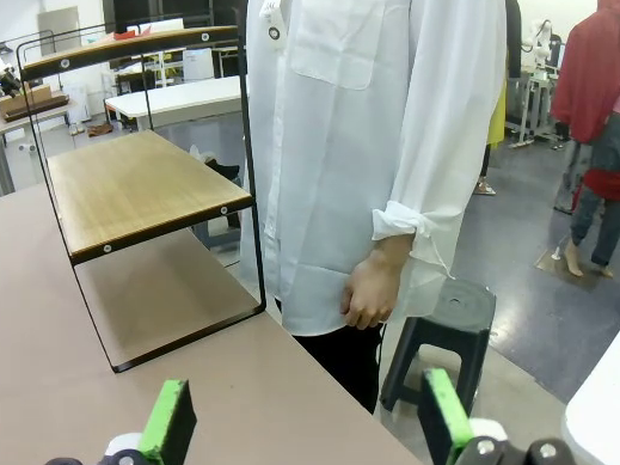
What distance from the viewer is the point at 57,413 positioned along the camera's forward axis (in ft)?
1.271

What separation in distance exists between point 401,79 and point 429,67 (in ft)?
0.170

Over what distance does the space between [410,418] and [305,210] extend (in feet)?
3.181

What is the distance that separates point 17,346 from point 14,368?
1.87 inches

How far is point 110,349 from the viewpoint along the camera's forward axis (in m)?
0.481

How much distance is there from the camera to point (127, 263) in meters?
0.657

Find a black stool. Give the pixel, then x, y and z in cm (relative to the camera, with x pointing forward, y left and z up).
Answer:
(443, 324), at (118.5, -38.9, -26.1)

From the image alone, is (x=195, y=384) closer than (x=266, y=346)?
Yes

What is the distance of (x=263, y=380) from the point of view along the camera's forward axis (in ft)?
1.470

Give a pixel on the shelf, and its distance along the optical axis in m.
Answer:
[146, 184], 0.514 m

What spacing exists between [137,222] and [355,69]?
33.9cm

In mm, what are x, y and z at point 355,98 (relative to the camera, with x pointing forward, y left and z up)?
(566, -62, 182)

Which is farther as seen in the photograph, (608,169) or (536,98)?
(536,98)

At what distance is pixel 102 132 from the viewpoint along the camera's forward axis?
5.161m

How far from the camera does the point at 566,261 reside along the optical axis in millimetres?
2069

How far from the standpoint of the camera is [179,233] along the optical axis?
0.740m

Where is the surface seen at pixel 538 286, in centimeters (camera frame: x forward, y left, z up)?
(196.4, -116.0, -25.5)

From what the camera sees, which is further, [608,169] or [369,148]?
[608,169]

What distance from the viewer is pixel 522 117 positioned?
12.645 feet
